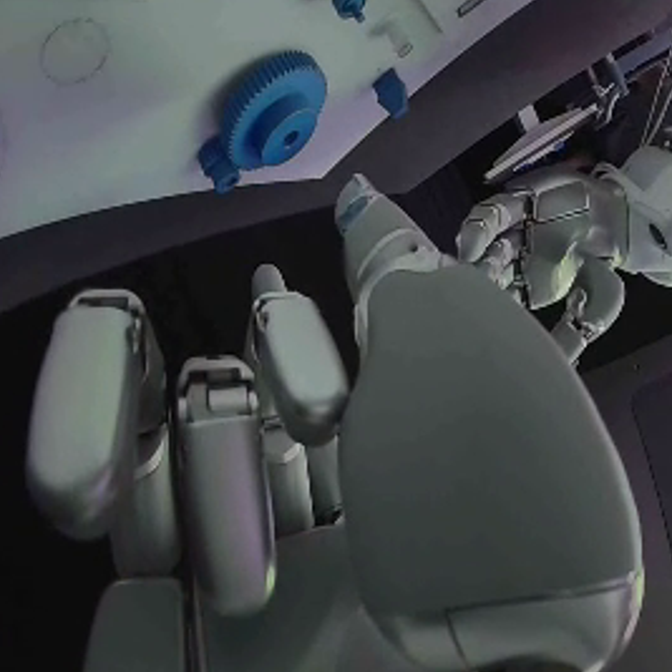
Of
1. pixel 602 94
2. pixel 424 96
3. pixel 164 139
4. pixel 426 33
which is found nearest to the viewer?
pixel 164 139

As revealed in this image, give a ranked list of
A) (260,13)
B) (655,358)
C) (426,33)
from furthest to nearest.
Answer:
(655,358) → (426,33) → (260,13)

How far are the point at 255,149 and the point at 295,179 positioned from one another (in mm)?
138

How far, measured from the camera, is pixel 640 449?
66.92 inches

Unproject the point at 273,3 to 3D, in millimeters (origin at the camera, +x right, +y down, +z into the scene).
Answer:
(-27, -105, 110)

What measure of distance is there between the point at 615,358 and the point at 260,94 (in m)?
3.420

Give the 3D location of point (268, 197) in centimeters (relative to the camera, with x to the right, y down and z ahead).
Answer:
(-6.6, -10.6, 31.3)

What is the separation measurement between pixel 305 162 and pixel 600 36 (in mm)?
425

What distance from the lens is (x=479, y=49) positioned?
230 millimetres

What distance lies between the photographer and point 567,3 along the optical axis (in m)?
0.195

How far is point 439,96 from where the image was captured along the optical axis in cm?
29.8

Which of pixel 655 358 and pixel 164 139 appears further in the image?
pixel 655 358

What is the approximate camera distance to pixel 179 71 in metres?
0.115

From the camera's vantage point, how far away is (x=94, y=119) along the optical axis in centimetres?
10.5

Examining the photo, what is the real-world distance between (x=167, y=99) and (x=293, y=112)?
0.201ft

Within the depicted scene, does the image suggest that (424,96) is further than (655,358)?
No

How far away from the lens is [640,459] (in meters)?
1.656

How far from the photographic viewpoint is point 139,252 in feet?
0.782

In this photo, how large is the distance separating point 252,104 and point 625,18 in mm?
492

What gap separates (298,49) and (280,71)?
0.73 inches

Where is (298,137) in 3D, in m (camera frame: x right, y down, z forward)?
(-0.022, -0.087, 0.175)

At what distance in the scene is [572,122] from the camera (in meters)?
1.122

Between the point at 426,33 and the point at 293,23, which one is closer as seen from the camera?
the point at 293,23
